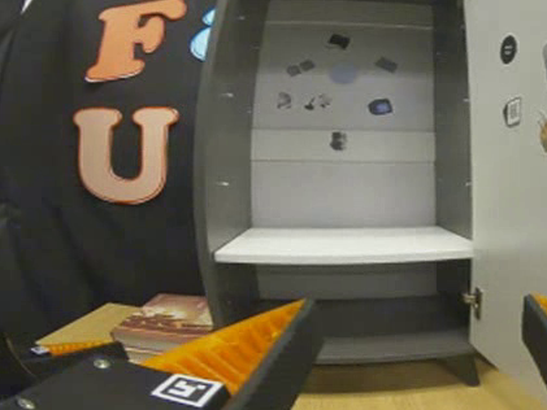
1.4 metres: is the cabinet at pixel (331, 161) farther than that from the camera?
nope
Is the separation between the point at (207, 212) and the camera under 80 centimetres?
yep
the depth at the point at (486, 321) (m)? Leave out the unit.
0.485
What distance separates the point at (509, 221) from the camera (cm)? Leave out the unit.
40.7
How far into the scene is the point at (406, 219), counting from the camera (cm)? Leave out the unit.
83.0
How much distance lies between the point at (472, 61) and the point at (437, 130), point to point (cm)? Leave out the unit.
28.0
